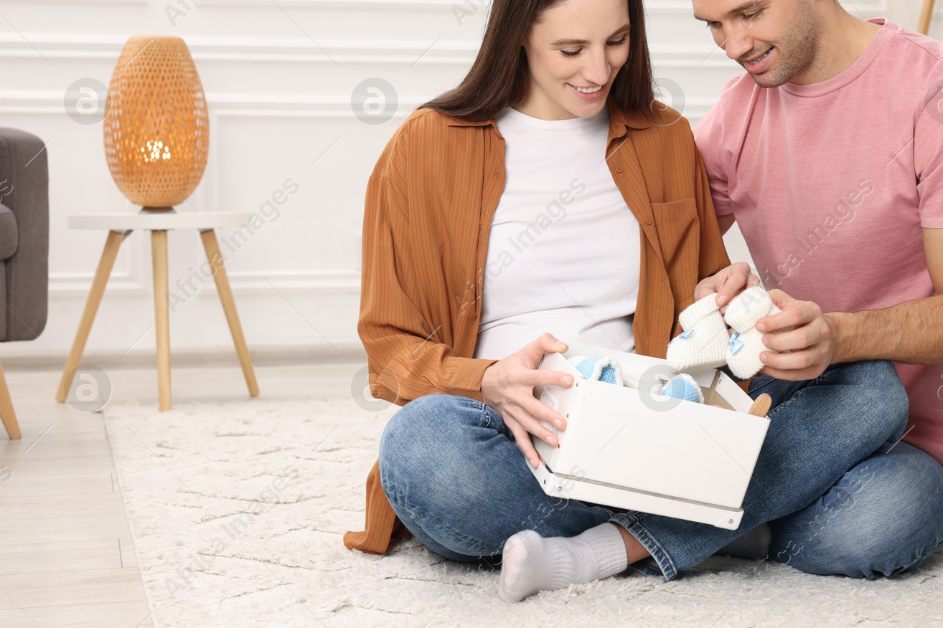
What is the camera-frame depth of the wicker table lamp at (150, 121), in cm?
579.9
